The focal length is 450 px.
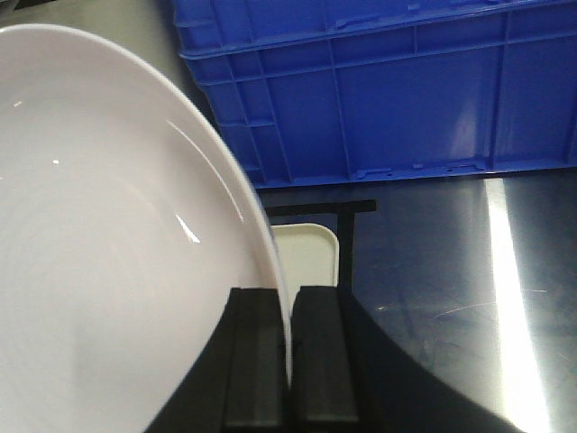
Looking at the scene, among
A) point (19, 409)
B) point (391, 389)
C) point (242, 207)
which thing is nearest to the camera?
point (391, 389)

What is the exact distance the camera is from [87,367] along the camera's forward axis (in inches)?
6.36

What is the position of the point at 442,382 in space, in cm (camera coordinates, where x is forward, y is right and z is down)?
(7.5, 2.6, 3.0)

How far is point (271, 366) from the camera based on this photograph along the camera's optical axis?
8.5 cm

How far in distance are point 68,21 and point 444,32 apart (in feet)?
1.00

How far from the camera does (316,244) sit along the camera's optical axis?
41.6 centimetres

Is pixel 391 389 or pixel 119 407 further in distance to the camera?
pixel 119 407

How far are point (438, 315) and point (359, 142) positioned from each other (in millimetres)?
182

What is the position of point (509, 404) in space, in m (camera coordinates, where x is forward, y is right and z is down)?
(0.284, 0.141, 0.128)

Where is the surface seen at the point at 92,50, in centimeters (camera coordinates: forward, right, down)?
(14.0, -6.0, -4.7)

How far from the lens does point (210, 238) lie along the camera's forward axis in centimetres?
14.7

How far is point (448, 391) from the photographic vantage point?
71mm

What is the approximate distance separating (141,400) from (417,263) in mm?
278

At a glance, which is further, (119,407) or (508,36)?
(508,36)

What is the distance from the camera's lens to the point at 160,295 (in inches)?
6.05

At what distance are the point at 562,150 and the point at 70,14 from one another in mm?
442

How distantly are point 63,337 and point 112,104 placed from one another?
8.7 centimetres

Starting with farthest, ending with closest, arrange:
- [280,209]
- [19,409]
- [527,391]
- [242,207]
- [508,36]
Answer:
[280,209] → [508,36] → [527,391] → [19,409] → [242,207]

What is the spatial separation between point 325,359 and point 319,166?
387 millimetres

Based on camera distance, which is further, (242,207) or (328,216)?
(328,216)

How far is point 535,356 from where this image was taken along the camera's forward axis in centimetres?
30.3

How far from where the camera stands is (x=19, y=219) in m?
0.17

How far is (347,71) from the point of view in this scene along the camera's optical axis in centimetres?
38.7
